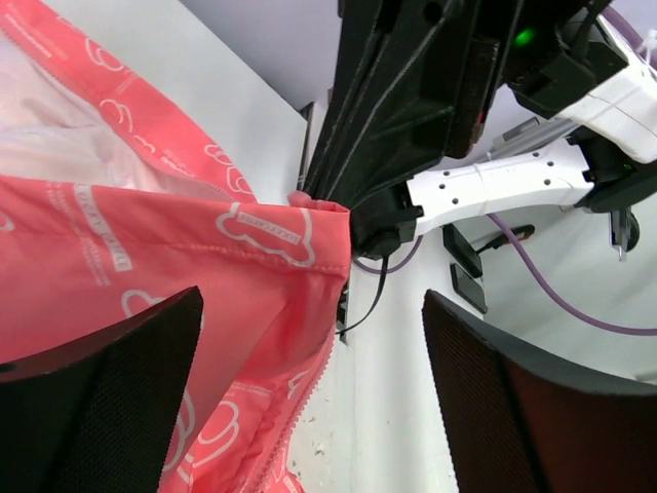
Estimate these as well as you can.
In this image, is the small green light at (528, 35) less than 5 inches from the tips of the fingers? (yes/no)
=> No.
